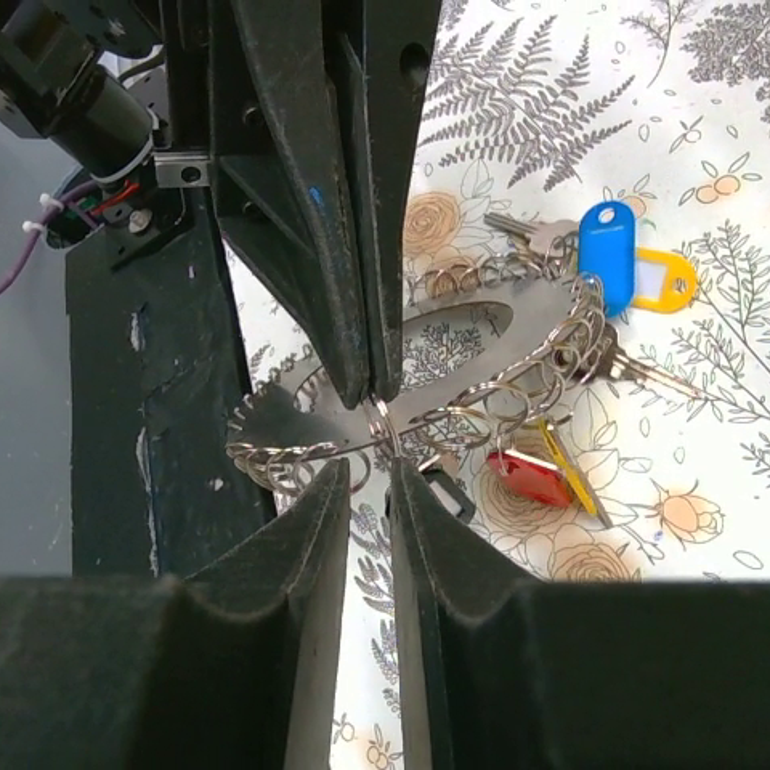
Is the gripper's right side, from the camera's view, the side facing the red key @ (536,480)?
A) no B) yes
B) yes
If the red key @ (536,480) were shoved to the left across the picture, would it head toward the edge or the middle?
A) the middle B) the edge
A) the middle
